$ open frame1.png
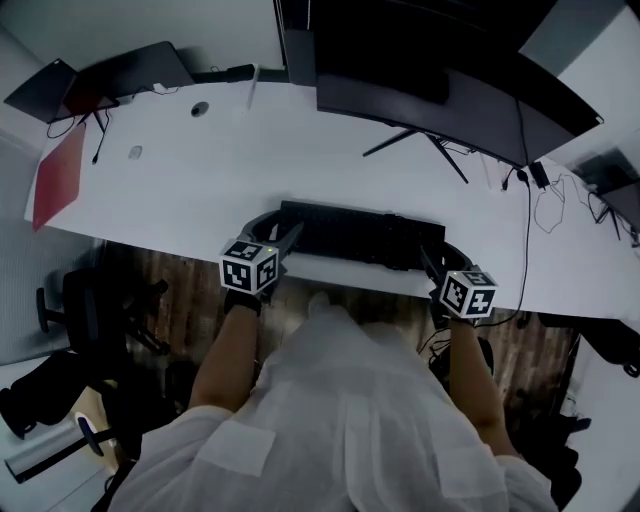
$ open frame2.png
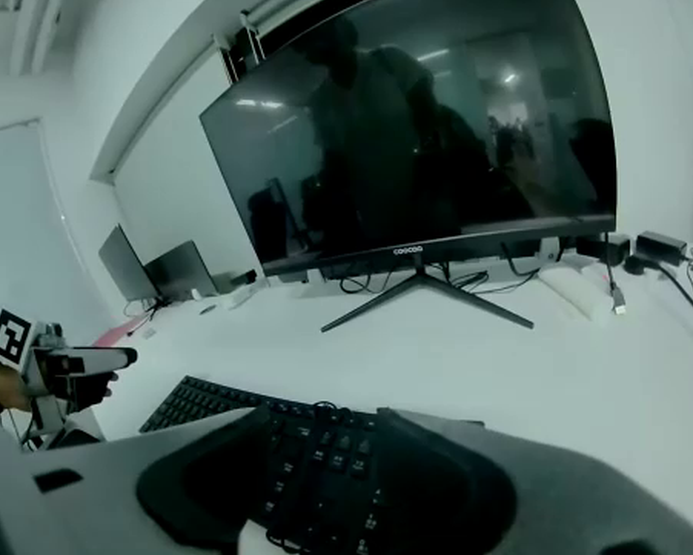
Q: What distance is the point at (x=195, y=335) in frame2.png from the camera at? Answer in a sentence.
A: The point at (x=195, y=335) in frame2.png is at a depth of 0.549 metres.
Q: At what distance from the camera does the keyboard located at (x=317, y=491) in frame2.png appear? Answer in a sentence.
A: The keyboard located at (x=317, y=491) in frame2.png sits 0.139 metres from the camera.
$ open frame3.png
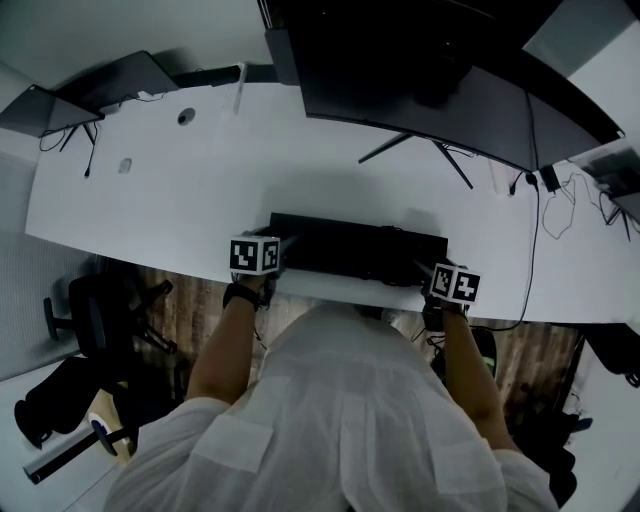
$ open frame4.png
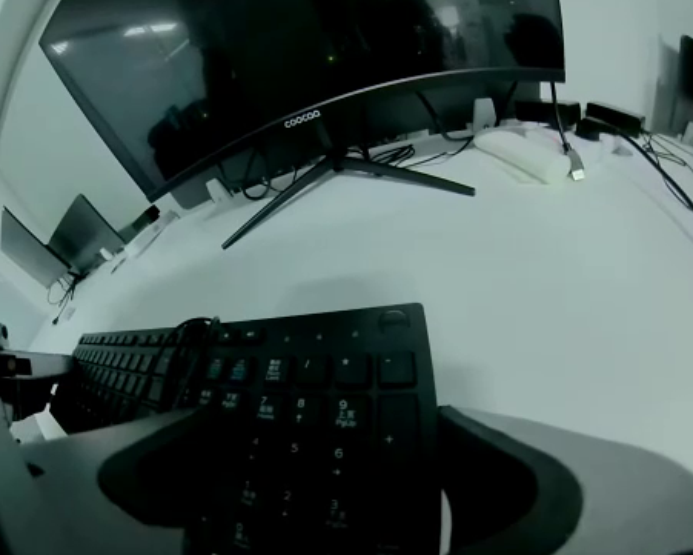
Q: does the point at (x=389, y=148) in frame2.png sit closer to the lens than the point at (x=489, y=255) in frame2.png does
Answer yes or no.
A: yes
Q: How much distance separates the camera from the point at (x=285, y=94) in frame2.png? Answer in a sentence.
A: The camera is separated from the point at (x=285, y=94) in frame2.png by 0.297 metres.
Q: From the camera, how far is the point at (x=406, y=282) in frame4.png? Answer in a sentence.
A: The photo places the point at (x=406, y=282) in frame4.png at a depth of 0.177 metres.
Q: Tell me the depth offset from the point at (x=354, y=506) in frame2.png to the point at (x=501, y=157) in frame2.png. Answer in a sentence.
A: Relative to the point at (x=354, y=506) in frame2.png, the point at (x=501, y=157) in frame2.png is further back by 0.124 metres.
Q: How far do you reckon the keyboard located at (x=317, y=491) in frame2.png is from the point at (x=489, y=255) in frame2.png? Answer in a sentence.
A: Measured in 3D, the distance from the keyboard located at (x=317, y=491) in frame2.png to the point at (x=489, y=255) in frame2.png is 0.500 metres.
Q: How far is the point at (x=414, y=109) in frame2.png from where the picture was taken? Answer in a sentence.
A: Along the camera's viewing axis, the point at (x=414, y=109) in frame2.png is 0.260 metres out.
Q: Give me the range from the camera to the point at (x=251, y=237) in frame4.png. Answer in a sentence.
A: From the lens, the point at (x=251, y=237) in frame4.png is about 0.304 metres away.
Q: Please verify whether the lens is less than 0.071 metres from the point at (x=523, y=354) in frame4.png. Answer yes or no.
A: no
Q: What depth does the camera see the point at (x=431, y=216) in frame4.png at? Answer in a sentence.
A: Measured from the camera, the point at (x=431, y=216) in frame4.png is 0.224 metres away.
